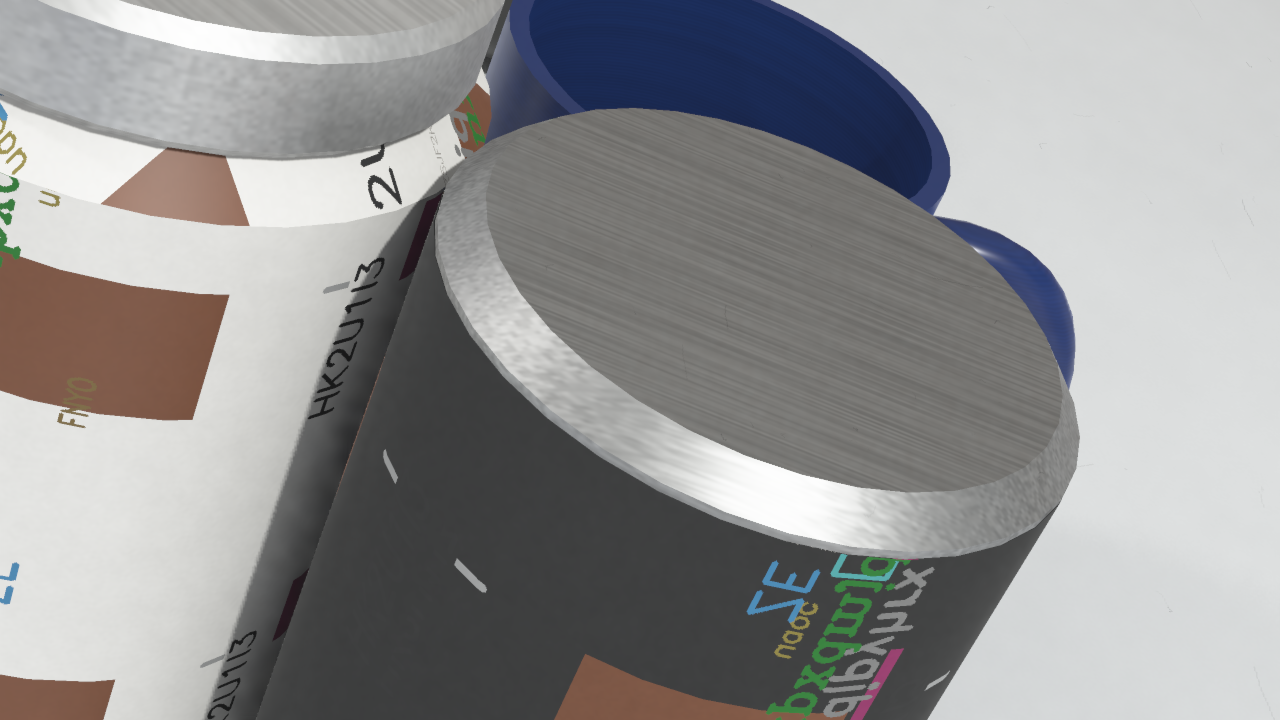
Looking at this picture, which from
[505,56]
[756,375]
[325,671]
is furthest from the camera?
[505,56]

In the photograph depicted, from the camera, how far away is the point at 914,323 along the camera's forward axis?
22.8 cm

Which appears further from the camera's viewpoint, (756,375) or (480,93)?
(480,93)

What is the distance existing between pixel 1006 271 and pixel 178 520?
0.141 m

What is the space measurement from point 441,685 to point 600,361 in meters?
0.042

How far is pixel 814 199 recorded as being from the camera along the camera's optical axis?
0.243 meters

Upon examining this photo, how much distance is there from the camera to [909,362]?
8.71 inches

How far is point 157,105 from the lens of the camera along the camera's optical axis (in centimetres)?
20.9

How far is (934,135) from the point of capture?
321mm

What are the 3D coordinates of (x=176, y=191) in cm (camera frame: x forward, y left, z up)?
(21.4, 4.7, 1.7)

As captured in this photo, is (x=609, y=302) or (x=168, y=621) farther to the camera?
(x=168, y=621)

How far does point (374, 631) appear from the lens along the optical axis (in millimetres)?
226

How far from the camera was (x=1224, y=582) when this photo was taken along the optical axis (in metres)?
0.416

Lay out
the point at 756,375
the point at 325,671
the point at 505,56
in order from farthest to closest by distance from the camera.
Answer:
the point at 505,56
the point at 325,671
the point at 756,375

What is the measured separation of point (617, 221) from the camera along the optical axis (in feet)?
0.732

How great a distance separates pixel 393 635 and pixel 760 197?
0.210ft

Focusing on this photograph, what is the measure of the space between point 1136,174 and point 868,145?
0.243 metres

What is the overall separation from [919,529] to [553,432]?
1.43 inches

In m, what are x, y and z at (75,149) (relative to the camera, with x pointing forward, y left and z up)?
(0.211, 0.057, 0.021)

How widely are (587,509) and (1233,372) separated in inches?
12.65

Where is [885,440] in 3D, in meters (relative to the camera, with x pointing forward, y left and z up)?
(0.208, -0.024, -0.008)

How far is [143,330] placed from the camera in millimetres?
222
